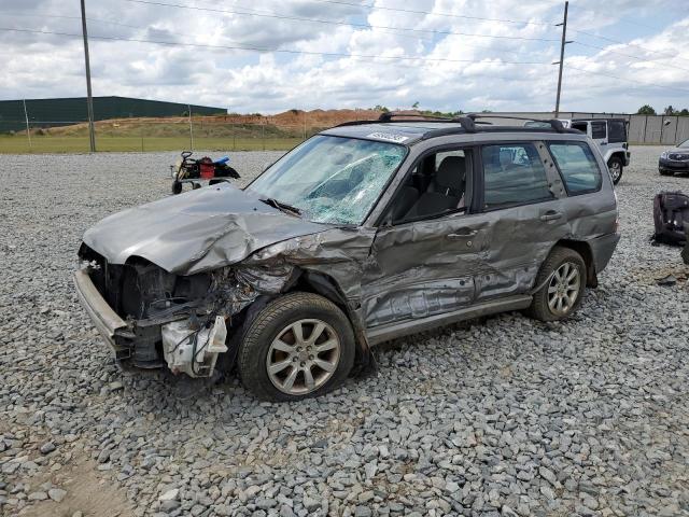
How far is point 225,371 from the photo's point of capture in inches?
140

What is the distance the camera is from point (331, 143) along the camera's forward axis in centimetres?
484

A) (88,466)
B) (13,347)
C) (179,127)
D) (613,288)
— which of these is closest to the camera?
(88,466)

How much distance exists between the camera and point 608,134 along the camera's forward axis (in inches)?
674

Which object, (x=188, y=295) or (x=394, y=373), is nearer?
(x=188, y=295)

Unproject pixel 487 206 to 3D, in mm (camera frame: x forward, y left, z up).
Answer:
(4516, -1164, 426)

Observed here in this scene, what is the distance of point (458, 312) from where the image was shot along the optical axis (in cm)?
440

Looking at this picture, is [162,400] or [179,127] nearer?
[162,400]

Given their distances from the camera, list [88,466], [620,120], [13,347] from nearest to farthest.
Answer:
[88,466] < [13,347] < [620,120]

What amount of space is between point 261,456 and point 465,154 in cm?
282

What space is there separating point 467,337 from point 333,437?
1.89m

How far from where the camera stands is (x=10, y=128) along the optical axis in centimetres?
3941

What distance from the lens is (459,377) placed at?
13.7ft

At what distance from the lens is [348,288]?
12.3 ft

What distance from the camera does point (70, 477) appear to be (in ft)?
9.93

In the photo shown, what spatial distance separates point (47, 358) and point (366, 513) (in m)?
2.87

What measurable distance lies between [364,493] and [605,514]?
4.07ft

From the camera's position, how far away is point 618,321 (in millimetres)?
5406

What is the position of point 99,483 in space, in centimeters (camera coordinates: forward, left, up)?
(299, 132, -121)

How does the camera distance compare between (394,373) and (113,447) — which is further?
(394,373)

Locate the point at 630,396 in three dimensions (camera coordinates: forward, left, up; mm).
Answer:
(3992, -2062, -998)

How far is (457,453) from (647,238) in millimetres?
7489

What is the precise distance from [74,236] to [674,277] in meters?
8.24
